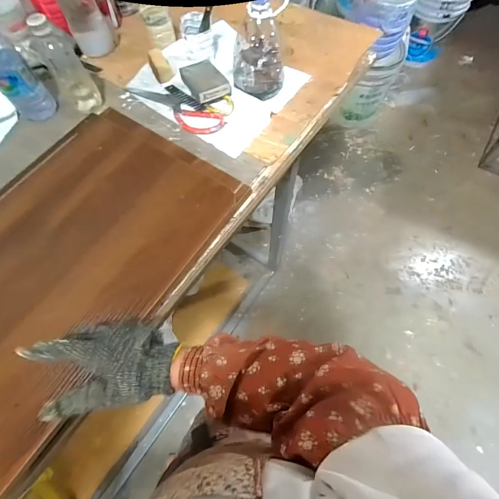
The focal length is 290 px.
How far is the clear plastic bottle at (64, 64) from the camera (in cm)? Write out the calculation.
Endpoints: (31, 13), (93, 113)
Physical size ≈ 21.5 cm
Size in pixels = √((93 - 31)² + (113 - 13)²) = 118 px
Depth = focal length · physical size / size in pixels = 290 · 21.5 / 118 = 52.8 cm
